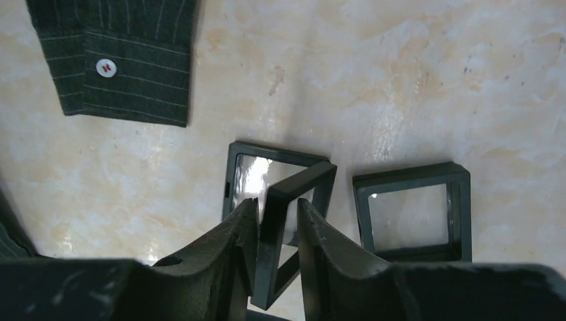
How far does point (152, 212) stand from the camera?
9.09 inches

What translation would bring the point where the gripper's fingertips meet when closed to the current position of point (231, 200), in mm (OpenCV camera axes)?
(-35, 8, 68)

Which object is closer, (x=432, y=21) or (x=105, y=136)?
(x=432, y=21)

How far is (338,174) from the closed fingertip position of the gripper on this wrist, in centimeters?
7.1

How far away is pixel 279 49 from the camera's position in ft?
0.604

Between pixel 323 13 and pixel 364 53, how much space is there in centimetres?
3.5

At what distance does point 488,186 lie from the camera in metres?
0.195

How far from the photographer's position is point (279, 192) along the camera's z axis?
13.2cm

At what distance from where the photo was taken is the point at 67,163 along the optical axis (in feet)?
0.742

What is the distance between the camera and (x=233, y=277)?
0.275 ft

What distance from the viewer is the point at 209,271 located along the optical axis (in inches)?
2.33

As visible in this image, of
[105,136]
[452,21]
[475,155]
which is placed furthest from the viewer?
[105,136]

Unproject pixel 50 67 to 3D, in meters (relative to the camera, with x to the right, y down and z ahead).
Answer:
(-0.151, -0.061, 0.185)

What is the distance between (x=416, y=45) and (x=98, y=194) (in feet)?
0.843

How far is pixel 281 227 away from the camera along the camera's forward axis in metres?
0.133

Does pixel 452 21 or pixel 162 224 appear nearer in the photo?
pixel 452 21

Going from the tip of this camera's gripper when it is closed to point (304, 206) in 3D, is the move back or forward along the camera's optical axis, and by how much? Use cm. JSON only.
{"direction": "back", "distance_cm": 2.4}

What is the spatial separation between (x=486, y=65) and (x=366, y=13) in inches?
3.14

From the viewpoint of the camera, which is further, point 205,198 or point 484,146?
point 205,198

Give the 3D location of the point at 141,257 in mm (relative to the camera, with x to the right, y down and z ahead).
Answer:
(-121, 81, 245)

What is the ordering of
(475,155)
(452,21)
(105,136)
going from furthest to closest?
(105,136)
(475,155)
(452,21)

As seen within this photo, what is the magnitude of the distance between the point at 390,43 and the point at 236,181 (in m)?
0.138

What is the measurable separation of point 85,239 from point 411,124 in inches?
10.90

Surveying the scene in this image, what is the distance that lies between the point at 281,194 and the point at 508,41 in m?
0.163

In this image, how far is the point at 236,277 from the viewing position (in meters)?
0.089

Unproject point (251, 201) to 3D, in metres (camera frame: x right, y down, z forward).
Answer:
(-0.015, 0.018, 0.134)

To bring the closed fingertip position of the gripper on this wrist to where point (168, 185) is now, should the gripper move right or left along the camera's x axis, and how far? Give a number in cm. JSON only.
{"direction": "left", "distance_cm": 8.4}
